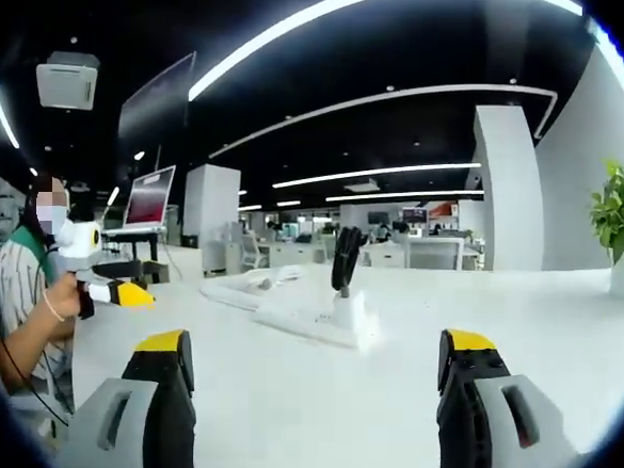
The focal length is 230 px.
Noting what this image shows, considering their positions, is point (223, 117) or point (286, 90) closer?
point (286, 90)

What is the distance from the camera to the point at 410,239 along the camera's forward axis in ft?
5.12

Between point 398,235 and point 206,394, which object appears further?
point 398,235

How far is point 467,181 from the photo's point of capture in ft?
13.59

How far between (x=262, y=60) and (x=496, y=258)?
11.404 ft

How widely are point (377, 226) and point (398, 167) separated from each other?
133.0cm

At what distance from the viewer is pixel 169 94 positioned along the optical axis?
0.64 metres

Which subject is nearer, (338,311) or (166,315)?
(338,311)

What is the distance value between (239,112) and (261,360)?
3470 millimetres

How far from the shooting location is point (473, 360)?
0.07m

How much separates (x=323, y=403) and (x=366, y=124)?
370.0cm

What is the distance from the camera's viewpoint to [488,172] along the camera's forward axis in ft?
6.68

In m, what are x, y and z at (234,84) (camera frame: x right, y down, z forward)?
(-0.997, -1.900, 2.292)

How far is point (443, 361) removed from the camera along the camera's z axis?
90 millimetres

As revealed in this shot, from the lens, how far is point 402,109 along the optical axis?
8.808 feet

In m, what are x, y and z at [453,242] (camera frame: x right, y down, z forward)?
(0.993, 0.057, 1.360)

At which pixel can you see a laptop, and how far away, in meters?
(153,200), 0.737 meters

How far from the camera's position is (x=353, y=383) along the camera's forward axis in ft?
0.68
